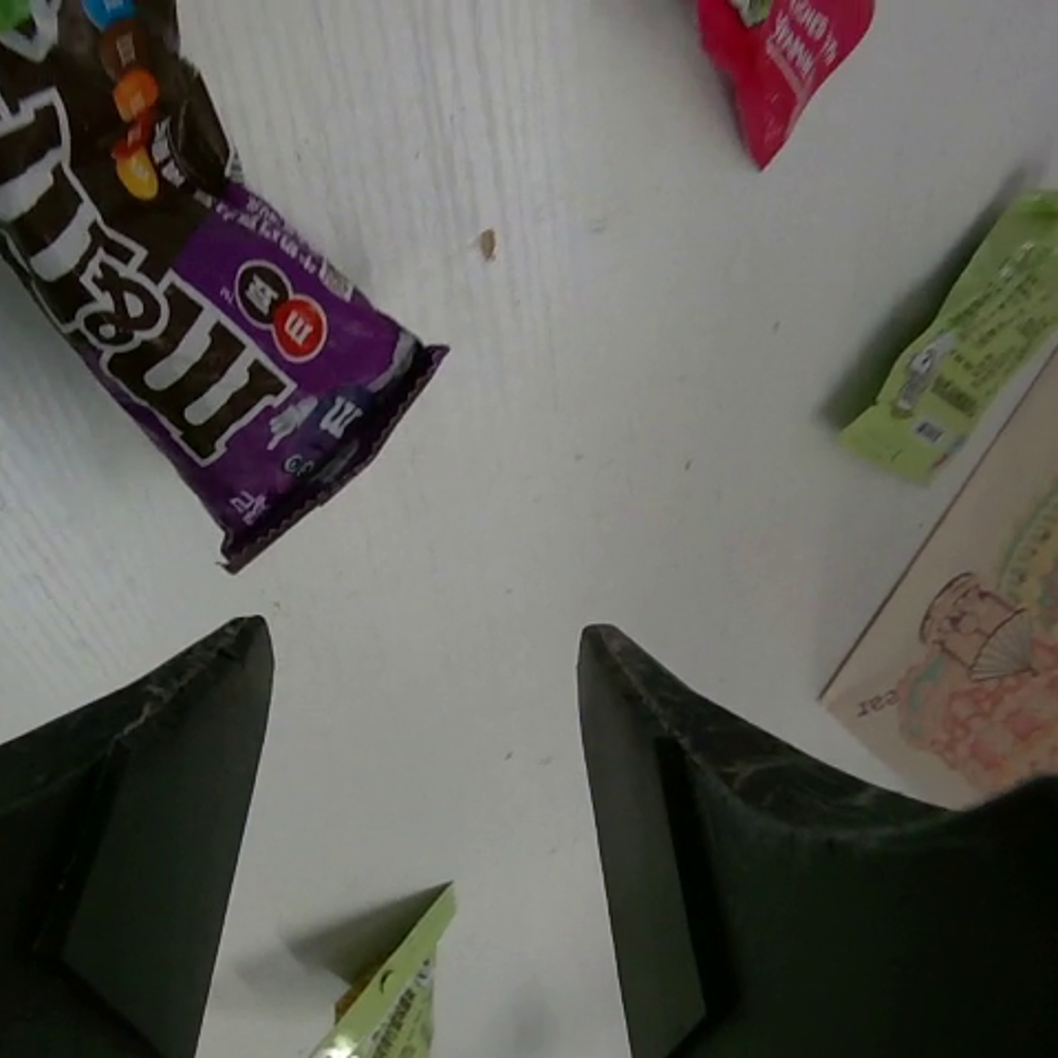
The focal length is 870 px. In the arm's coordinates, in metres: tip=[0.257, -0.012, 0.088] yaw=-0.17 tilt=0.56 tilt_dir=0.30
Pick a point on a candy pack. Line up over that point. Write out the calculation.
Candy pack: at (54, 120)
Going straight down, the gripper lands at: (279, 448)
Gap right in the image ≈ -0.034 m
Gap up in the image ≈ 0.078 m
Image right, in the arm's axes = (cos(yaw), sin(yaw)) = (cos(-0.17), sin(-0.17)) = (0.986, -0.169)
Image up, in the arm's axes = (-sin(yaw), cos(yaw)) = (0.169, 0.986)
Move = gap right × image right + gap up × image up = -0.034 × (0.986, -0.169) + 0.078 × (0.169, 0.986) = (-0.020, 0.083) m
Target = tip + move = (0.257, -0.012) + (-0.020, 0.083) = (0.237, 0.071) m
Distance to move = √((-0.020)² + 0.083²) = 0.085 m
Lined up already (within 0.02 m)? 0.085 ≥ 0.02, so no
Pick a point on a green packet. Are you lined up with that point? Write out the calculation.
Green packet: at (1023, 281)
Going straight down, the gripper lands at: (279, 448)
Gap right in the image ≈ 0.230 m
Gap up in the image ≈ 0.008 m
Image right, in the arm's axes = (cos(yaw), sin(yaw)) = (cos(-0.17), sin(-0.17)) = (0.986, -0.169)
Image up, in the arm's axes = (-sin(yaw), cos(yaw)) = (0.169, 0.986)
Move = gap right × image right + gap up × image up = 0.230 × (0.986, -0.169) + 0.008 × (0.169, 0.986) = (0.228, -0.031) m
Target = tip + move = (0.257, -0.012) + (0.228, -0.031) = (0.485, -0.043) m
Distance to move = √(0.228² + (-0.031)²) = 0.230 m
Lined up (within 0.02 m)? 0.230 ≥ 0.02, so no
